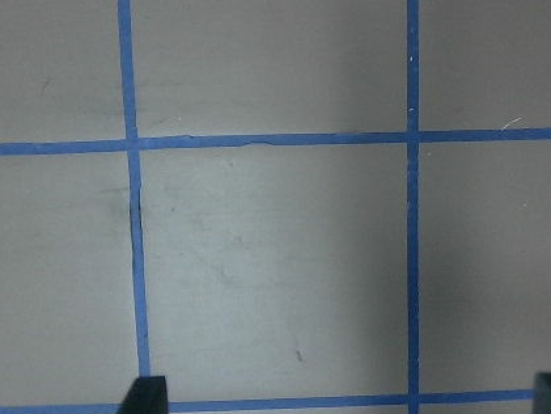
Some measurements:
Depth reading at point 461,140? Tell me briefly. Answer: Close to 0.516 m.
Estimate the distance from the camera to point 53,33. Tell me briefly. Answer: Estimated at 0.506 m.
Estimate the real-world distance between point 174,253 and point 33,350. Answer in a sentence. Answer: That's roughly 0.154 m.
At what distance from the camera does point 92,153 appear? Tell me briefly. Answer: Approximately 0.523 m.
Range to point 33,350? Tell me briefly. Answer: Estimated at 0.554 m.
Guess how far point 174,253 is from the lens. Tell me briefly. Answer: Roughly 0.537 m.
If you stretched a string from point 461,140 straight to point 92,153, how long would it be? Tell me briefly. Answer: About 0.318 m.
